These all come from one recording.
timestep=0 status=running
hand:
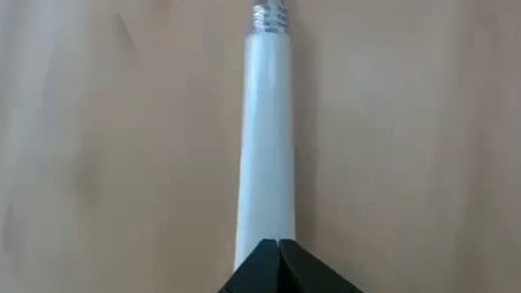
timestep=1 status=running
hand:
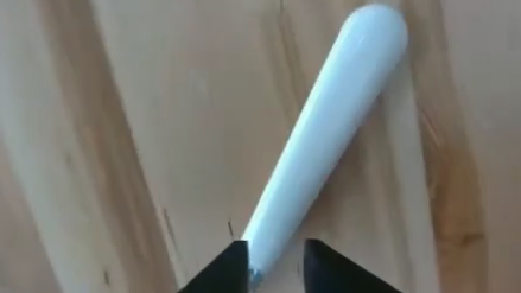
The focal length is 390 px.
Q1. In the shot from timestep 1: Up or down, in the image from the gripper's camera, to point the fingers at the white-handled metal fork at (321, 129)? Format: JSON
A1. {"result": "up"}

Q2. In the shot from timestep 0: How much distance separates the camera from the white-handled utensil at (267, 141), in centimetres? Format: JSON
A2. {"result_cm": 10.9}

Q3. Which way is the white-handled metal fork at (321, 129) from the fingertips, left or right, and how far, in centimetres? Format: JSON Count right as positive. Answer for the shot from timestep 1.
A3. {"right_cm": 1.1}

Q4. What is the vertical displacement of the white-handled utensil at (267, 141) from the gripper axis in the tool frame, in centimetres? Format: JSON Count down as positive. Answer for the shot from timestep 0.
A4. {"down_cm": -3.1}

